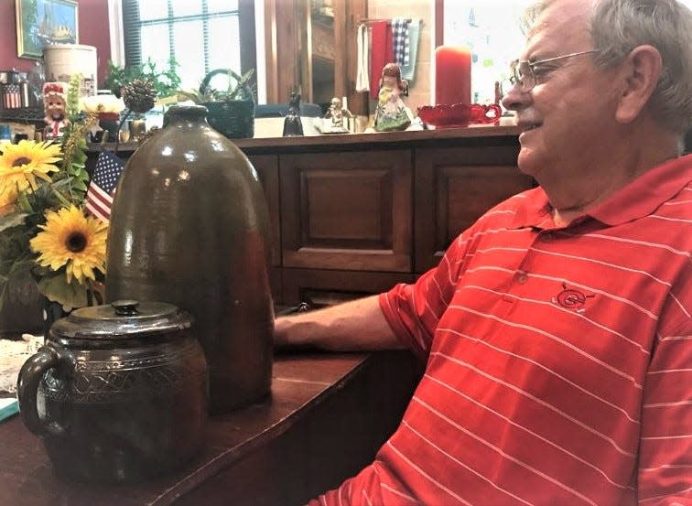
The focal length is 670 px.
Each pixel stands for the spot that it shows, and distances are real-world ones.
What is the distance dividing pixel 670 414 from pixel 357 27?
261 centimetres

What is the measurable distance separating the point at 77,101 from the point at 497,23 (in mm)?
2246

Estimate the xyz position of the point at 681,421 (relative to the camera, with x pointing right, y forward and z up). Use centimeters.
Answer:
(37, 75, -19)

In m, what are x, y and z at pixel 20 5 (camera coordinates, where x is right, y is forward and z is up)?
(-1.64, 3.38, 1.24)

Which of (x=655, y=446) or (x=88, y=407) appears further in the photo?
(x=655, y=446)

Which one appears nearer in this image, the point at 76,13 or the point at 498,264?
the point at 498,264

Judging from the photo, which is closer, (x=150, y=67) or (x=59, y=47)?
(x=59, y=47)

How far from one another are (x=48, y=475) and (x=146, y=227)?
0.96 feet

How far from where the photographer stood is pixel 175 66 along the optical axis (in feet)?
12.1

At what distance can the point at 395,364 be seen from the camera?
57.3 inches

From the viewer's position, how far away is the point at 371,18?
10.1ft

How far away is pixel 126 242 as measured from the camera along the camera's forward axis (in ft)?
2.67

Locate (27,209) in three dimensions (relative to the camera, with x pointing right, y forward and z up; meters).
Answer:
(-0.49, 1.04, 0.07)

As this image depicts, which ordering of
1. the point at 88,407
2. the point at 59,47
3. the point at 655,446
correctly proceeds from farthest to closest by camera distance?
the point at 59,47
the point at 655,446
the point at 88,407

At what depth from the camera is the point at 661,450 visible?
757 millimetres

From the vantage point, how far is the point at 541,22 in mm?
1037

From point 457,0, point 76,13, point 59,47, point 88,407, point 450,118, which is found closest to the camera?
point 88,407

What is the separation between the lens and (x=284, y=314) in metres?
1.33

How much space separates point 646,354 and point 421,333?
16.8 inches

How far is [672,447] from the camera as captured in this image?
75 cm

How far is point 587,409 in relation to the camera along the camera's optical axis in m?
0.81

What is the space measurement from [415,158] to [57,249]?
782 millimetres

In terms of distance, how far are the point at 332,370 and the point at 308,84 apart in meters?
2.29
